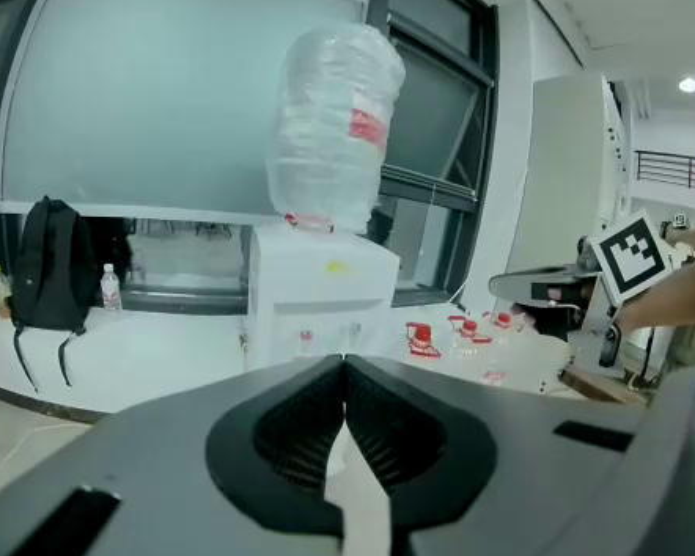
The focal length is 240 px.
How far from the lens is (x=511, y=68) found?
956 millimetres

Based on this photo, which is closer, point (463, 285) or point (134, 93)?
point (134, 93)

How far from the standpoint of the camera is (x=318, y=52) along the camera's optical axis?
32.6 cm

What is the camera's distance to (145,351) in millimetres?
676

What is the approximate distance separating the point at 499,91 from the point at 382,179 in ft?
3.481

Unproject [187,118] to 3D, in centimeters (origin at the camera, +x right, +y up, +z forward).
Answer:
(-62.9, 60.1, 68.1)

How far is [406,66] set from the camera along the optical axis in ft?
3.058

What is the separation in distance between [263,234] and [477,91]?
1.664 m

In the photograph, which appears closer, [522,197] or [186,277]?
[186,277]

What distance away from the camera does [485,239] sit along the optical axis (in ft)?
4.409

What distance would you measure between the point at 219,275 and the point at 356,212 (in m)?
0.852

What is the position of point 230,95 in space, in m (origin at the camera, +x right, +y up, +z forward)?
(-0.471, 0.716, 0.708)

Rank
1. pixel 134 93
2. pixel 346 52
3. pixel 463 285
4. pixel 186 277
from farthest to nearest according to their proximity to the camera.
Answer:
pixel 463 285
pixel 186 277
pixel 134 93
pixel 346 52

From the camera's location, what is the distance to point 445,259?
5.238 feet

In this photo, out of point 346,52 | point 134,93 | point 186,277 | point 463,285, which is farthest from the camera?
point 463,285

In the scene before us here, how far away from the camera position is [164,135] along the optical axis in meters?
0.671

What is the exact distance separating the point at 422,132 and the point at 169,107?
4.104 feet

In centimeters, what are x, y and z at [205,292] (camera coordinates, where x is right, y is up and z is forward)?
(-65.6, -8.7, 101.2)

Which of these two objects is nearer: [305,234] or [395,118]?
[305,234]

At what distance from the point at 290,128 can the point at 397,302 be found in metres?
1.179

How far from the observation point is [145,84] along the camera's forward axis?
547 millimetres

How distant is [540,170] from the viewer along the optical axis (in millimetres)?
991

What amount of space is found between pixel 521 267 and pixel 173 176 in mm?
1731
